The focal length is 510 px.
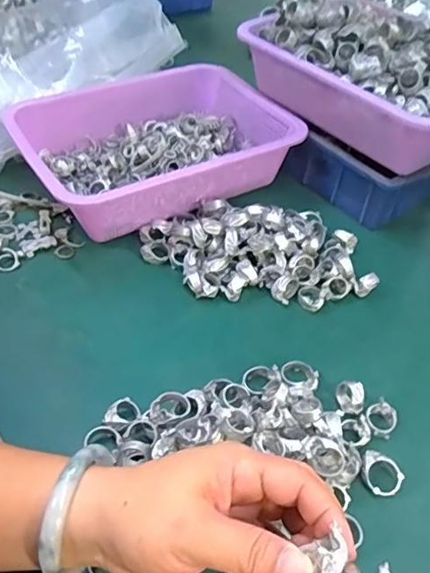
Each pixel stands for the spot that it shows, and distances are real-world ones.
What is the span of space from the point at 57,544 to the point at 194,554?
2.69 inches

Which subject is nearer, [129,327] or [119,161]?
[129,327]

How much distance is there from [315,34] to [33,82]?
0.337m

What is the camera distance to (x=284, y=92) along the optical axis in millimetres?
610

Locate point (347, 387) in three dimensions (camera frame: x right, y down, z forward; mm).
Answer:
(111, 84, 420)

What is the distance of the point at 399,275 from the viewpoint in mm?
545

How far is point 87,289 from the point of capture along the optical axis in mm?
506

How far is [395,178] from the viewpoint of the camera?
54.4 cm

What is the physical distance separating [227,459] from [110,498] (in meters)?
0.058

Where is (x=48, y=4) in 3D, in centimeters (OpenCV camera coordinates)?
(-24.0, -40.6, 73.9)

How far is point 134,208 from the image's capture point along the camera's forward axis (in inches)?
20.58

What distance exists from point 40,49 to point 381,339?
554 mm

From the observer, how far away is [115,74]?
0.658 m

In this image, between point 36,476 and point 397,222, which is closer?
point 36,476

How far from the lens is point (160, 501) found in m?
0.226

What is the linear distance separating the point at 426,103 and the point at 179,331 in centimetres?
33.5

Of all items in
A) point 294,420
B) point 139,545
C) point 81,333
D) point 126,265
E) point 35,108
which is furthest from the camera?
point 35,108

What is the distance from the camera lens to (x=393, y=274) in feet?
1.788

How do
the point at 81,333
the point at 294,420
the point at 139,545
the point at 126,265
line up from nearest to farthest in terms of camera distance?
the point at 139,545
the point at 294,420
the point at 81,333
the point at 126,265

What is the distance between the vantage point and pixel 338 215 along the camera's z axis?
1.976 ft

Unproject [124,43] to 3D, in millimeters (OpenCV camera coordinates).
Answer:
(-121, -326, 687)

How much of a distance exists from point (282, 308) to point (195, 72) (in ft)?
1.241

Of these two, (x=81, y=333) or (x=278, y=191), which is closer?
(x=81, y=333)
